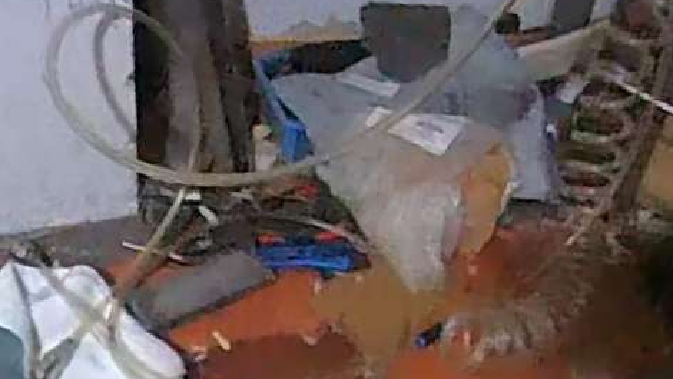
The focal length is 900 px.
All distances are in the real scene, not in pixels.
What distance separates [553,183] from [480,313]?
23.6cm

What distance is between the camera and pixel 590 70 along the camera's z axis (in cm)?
115.7

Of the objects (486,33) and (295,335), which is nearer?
(295,335)

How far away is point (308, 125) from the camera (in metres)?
1.04

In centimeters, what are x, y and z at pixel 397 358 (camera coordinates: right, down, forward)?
(5.8, 16.2, 87.9)

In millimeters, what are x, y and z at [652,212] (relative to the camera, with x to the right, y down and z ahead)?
(377, 27, 1091)

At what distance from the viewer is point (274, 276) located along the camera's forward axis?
3.110 feet

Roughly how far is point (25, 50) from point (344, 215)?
38.0cm

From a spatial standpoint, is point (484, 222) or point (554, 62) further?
point (554, 62)

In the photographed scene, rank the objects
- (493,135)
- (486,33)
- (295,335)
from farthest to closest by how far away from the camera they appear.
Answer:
1. (486,33)
2. (493,135)
3. (295,335)

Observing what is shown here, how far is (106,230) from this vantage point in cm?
98.1

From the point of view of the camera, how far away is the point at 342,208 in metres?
1.00

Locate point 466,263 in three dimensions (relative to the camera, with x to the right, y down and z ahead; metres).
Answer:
(0.138, 0.079, 0.972)

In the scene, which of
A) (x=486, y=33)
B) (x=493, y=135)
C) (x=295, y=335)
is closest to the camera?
(x=295, y=335)

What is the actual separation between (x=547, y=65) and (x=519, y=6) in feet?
0.33

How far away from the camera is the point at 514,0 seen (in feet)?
3.96

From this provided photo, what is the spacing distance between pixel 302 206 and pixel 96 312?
0.25 meters

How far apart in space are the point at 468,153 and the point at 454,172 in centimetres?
4.2

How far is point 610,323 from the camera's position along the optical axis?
0.92 meters

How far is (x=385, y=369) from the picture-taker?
2.865ft

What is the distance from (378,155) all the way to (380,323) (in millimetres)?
184

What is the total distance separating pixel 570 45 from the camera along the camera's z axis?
3.837 feet

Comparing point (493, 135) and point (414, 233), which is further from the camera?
point (493, 135)
